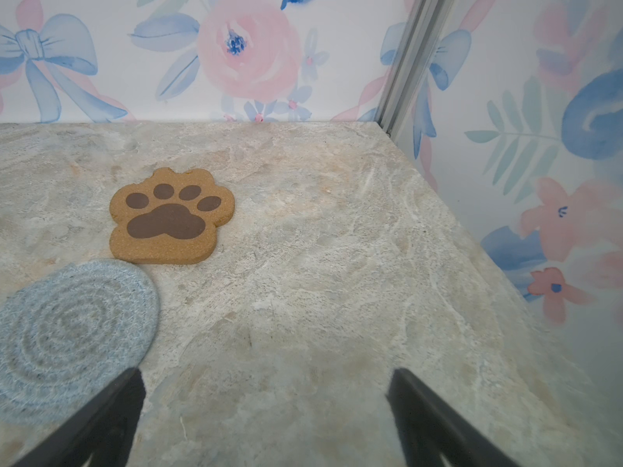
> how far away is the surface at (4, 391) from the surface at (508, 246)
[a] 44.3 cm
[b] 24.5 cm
[a]
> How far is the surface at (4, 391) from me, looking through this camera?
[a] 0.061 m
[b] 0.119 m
[b]
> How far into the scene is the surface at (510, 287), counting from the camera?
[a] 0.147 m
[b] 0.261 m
[b]
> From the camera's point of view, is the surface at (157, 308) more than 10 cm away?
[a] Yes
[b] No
[a]
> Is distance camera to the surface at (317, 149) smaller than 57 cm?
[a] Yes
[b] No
[a]
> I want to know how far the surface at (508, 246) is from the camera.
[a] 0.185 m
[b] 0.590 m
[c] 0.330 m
[c]
